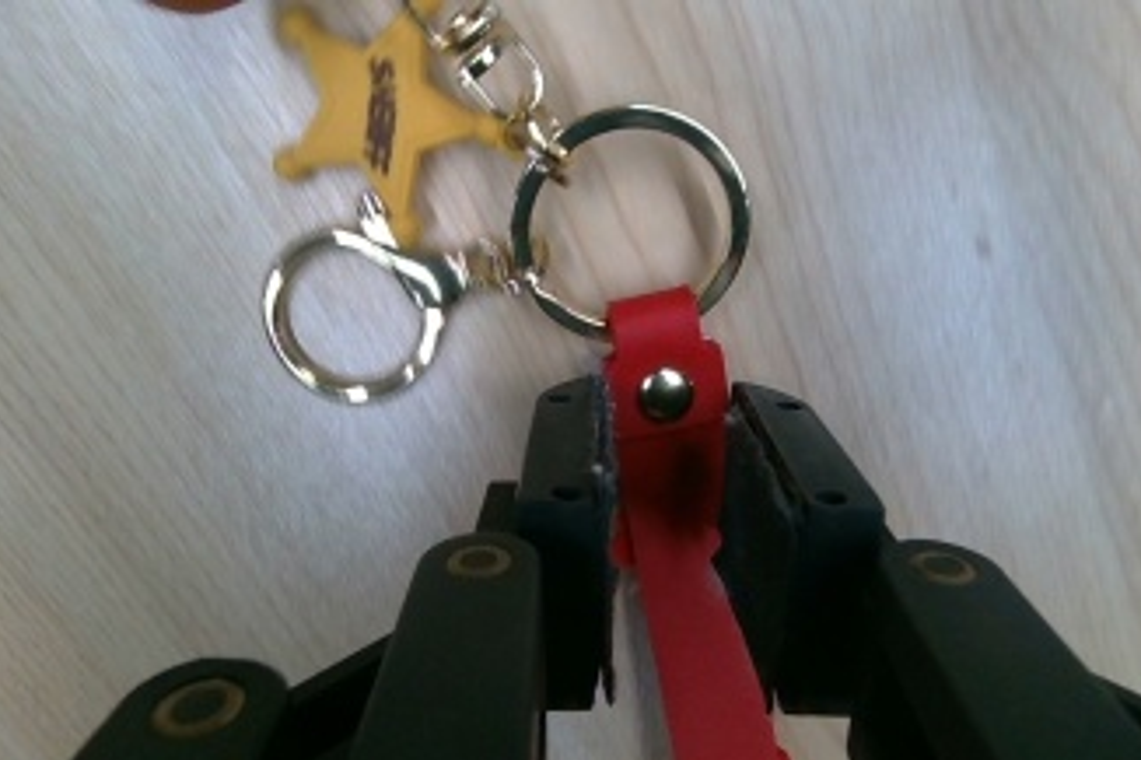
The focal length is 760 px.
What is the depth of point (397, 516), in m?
0.12
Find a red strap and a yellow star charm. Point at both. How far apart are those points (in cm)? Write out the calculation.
Red strap: at (670, 450), depth: about 9.3 cm
Yellow star charm: at (386, 117), depth: about 9.8 cm
Gap across the image: about 5.6 cm
Depth gap = 9.8 - 9.3 = 0.5 cm
Distance = sqrt(gap across the image^2 + depth gap^2) = sqrt(5.6^2 + 0.5^2) = 5.6 cm
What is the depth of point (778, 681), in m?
0.08
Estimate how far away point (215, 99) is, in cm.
9.8
